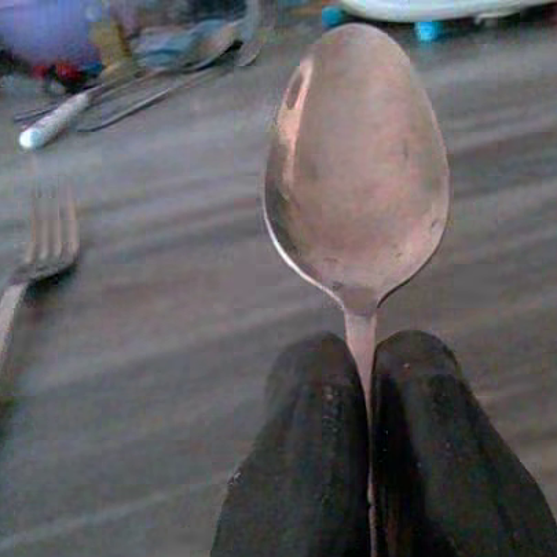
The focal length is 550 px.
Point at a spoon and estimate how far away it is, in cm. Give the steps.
Position in the image: (355, 157)
Edge pixels: (264, 188), (433, 250)
Span in the image = sqrt((433 - 264)^2 + (250 - 188)^2) = 180 px
Physical span ≈ 4.0 cm
Distance = focal length * physical span / span in the image = 550 * 4.0 / 180 = 12.2 cm
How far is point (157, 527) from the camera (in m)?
0.111
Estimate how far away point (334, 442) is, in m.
0.067
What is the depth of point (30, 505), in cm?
11.9
